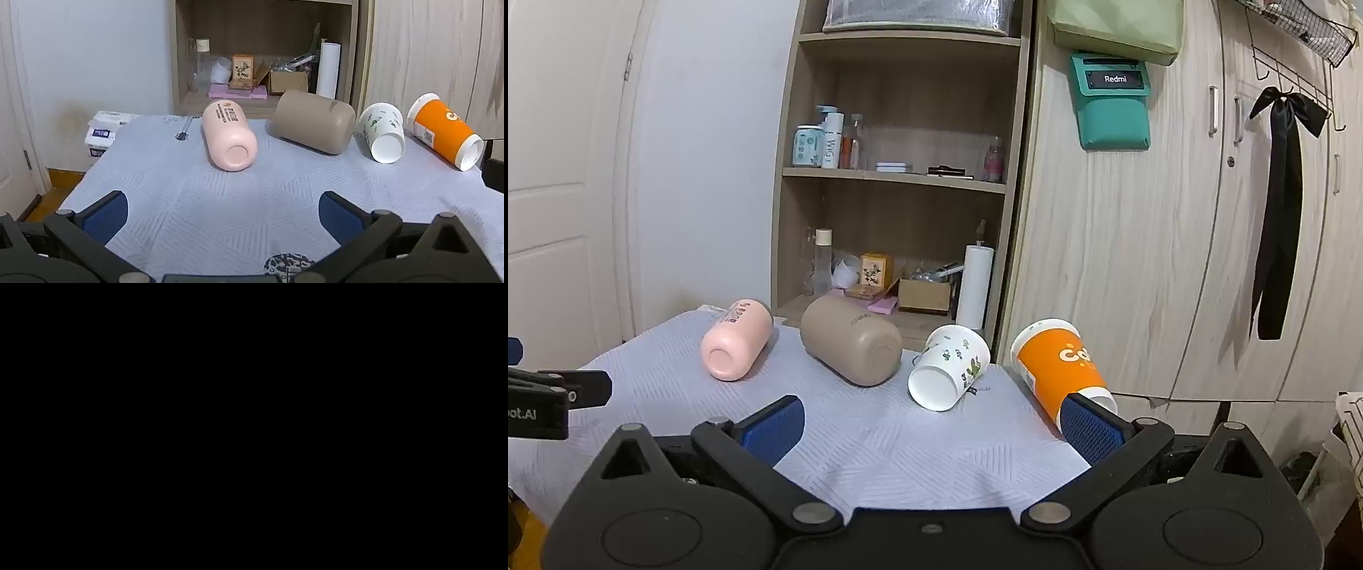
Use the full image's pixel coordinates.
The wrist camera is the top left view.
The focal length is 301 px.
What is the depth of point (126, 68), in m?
1.158
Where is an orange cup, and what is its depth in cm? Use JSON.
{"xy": [444, 129], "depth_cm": 37.1}
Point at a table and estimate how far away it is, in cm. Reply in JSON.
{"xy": [176, 196], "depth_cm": 32.3}
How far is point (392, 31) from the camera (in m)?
0.629
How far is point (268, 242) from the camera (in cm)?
25.9
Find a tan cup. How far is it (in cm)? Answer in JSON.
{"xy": [314, 120], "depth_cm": 39.3}
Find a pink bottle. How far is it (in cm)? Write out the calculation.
Location: (228, 134)
Endpoints: (206, 144), (249, 126)
Apparent size = sqrt((249 - 206)^2 + (144 - 126)^2) = 47 px
Actual size: about 5.8 cm
Depth = focal length * actual size / apparent size = 301 * 5.8 / 47 = 37.1 cm
